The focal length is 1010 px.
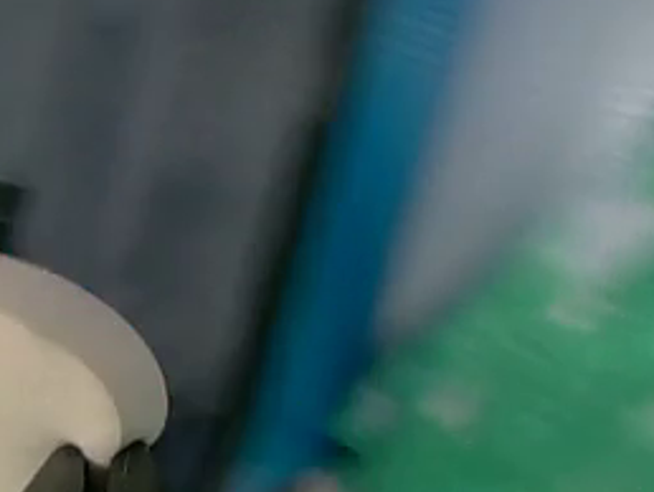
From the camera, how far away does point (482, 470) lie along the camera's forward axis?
0.327 meters

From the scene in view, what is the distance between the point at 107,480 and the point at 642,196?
219 mm

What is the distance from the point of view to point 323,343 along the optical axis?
0.344m

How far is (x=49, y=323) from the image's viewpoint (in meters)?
0.142

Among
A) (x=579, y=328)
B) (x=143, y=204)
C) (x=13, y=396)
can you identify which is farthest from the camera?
(x=143, y=204)

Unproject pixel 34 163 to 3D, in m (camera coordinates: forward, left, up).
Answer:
(0.447, 0.133, 0.038)

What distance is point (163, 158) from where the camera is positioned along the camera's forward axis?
41.2 centimetres

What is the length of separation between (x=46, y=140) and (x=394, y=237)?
177 mm

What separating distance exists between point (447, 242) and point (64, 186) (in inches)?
6.89

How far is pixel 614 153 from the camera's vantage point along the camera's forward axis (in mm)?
336

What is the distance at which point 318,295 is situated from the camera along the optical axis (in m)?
0.340

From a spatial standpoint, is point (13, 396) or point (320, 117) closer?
point (13, 396)

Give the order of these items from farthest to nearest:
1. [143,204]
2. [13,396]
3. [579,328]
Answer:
[143,204] > [579,328] > [13,396]

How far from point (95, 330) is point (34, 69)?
1.091 feet

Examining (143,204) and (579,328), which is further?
(143,204)

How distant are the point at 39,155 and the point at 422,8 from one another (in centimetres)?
19.0

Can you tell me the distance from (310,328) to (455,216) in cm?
6.5

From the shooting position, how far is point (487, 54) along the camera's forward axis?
359 mm

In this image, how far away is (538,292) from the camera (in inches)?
12.45

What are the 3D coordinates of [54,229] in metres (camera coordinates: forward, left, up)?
(0.438, 0.121, 0.008)

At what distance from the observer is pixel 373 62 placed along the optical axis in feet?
1.122

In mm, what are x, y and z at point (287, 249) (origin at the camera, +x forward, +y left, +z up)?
(337, 14, -2)
